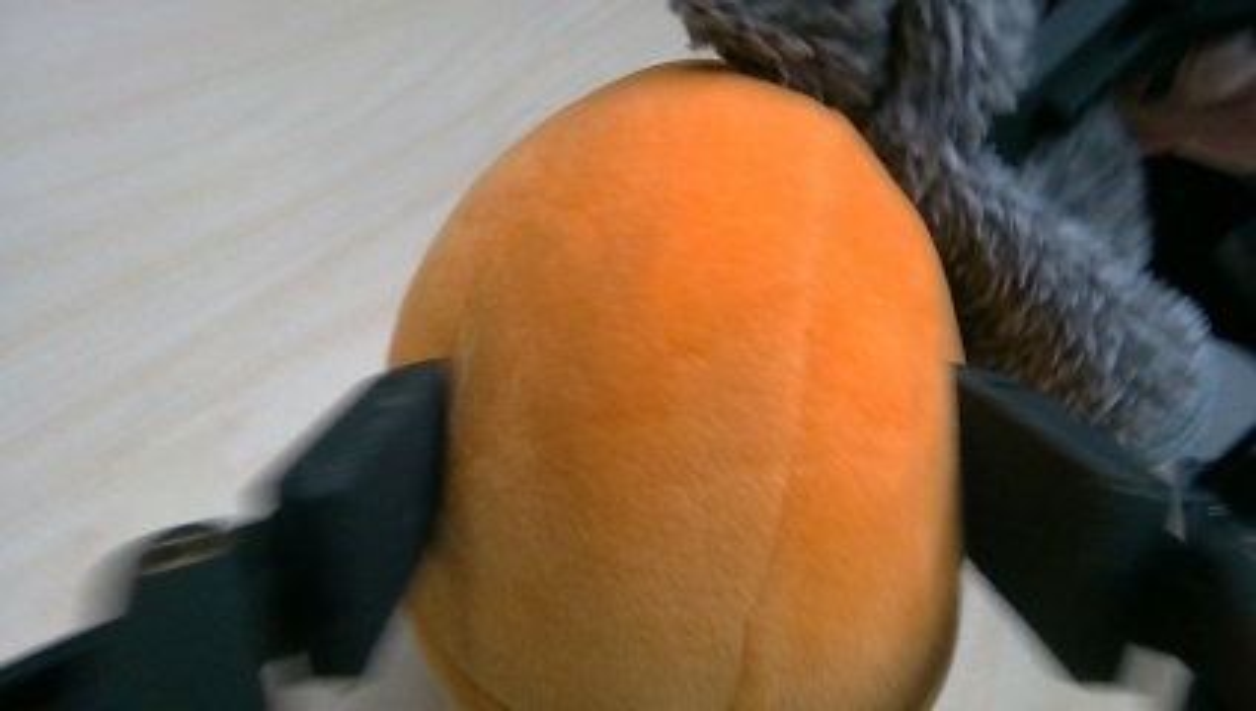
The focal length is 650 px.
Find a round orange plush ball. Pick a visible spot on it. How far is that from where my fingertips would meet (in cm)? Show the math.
Where the fingertips would meet: pixel (682, 398), depth ~ 11.4 cm
Round orange plush ball: pixel (682, 386), depth ~ 6.9 cm
Ahead = object depth - fingertip depth = 6.9 - 11.4 = -4.5 cm
Right of the fingertips ~ -0.4 cm
Down from the fingertips ~ -0.4 cm
Total distance = sqrt(ahead**2 + right**2 + down**2) = sqrt((-4.5)**2 + (-0.4)**2 + (-0.4)**2) = 4.5 cm
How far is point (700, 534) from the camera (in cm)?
6.7
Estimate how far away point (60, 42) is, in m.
0.27
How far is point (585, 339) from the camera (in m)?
0.07
